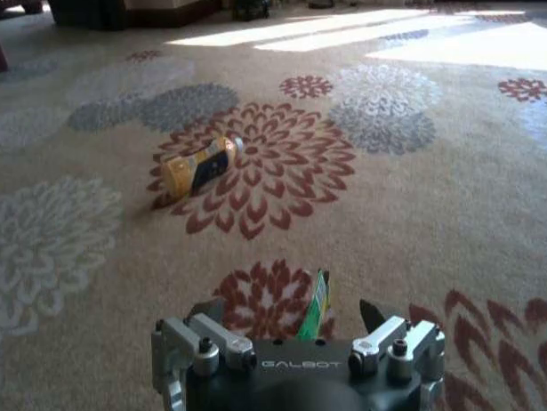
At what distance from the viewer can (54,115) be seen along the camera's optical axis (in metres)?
1.087

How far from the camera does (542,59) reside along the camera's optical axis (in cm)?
120.2

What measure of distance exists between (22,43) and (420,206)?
2556mm

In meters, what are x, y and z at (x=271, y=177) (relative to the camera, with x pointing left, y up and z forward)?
(0.004, 0.053, 0.726)

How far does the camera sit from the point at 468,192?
64.3 centimetres

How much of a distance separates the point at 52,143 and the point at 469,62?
5.271 feet

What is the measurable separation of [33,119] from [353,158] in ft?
3.732

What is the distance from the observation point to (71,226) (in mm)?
642

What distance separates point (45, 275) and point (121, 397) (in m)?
0.291

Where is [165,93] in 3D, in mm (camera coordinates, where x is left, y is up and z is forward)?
(432, 337, 1168)

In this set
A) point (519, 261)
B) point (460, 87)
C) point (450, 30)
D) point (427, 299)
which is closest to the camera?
point (427, 299)

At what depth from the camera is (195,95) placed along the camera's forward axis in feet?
3.739

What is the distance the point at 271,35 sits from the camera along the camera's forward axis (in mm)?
1751

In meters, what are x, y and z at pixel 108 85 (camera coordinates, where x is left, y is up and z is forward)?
(0.722, 0.394, 1.276)

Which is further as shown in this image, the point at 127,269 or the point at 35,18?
the point at 35,18

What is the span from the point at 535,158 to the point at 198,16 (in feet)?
7.334

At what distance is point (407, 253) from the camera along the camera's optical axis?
1.754 feet

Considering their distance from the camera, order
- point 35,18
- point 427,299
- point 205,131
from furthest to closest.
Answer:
point 35,18, point 205,131, point 427,299

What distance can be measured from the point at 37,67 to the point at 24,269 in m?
1.407

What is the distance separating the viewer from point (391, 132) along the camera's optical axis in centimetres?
85.0

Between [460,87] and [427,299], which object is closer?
[427,299]

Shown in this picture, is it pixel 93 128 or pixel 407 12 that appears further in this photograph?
pixel 407 12

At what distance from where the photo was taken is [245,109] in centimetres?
101.4
